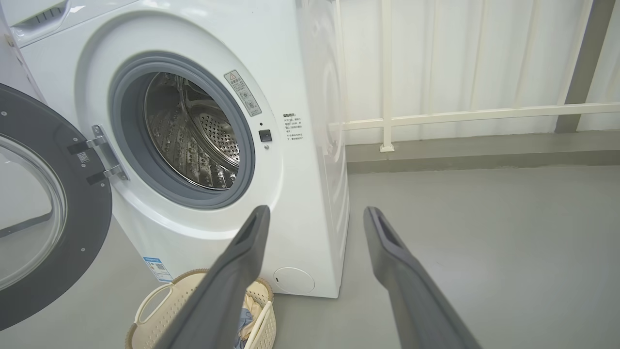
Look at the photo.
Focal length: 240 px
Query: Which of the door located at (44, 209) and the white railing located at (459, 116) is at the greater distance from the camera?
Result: The white railing is the farther one.
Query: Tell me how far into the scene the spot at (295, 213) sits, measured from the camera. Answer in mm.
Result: Close to 506 millimeters.
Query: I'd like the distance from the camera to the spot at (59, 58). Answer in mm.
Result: I'd say 443 millimeters.
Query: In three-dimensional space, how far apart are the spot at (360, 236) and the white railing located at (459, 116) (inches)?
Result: It comes to 34 inches.
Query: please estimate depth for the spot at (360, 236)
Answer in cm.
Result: I'd say 86 centimeters.
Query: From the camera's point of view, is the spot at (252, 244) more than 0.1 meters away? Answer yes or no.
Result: No
